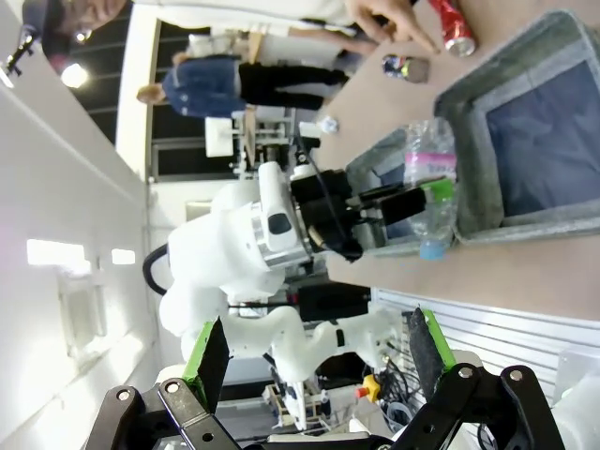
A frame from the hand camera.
the round lamp at pixel (74, 76) ↔ the plain white wall at pixel (85, 168) distance:
7 ft
the point at (542, 174) / the point at (67, 229) distance:
11 ft
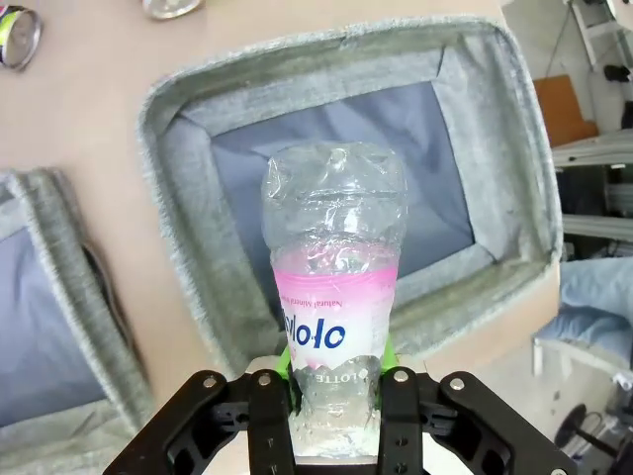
the point at (133, 274) ↔ the brown board at pixel (563, 110) distance:
6 ft
the point at (580, 156) / the point at (477, 397) distance:
4 ft
